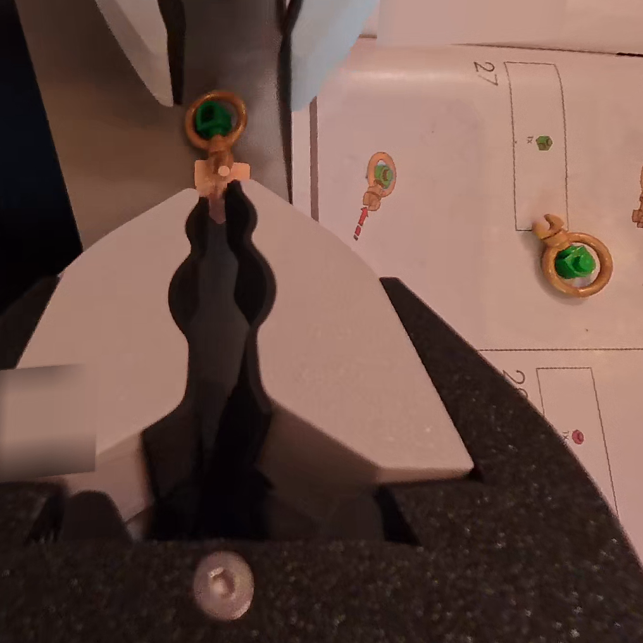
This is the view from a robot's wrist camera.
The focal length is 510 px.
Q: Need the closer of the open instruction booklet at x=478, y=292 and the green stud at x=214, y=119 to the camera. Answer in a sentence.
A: Measured from the camera, the closer of the open instruction booklet at x=478, y=292 and the green stud at x=214, y=119 is the green stud.
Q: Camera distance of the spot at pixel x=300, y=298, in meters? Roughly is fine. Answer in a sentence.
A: From the lens, the spot at pixel x=300, y=298 is about 0.09 m away.
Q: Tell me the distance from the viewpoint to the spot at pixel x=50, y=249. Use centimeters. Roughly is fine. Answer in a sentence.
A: The distance between the lens and the spot at pixel x=50, y=249 is 26 cm.
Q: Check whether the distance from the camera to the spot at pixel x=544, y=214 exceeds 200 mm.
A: No.
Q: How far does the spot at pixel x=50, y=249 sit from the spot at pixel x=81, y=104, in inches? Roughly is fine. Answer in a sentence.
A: The direct distance between the spot at pixel x=81, y=104 and the spot at pixel x=50, y=249 works out to 6 in.
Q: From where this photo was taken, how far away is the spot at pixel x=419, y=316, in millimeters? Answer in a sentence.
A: Seen from the camera, the spot at pixel x=419, y=316 lies at a depth of 92 mm.
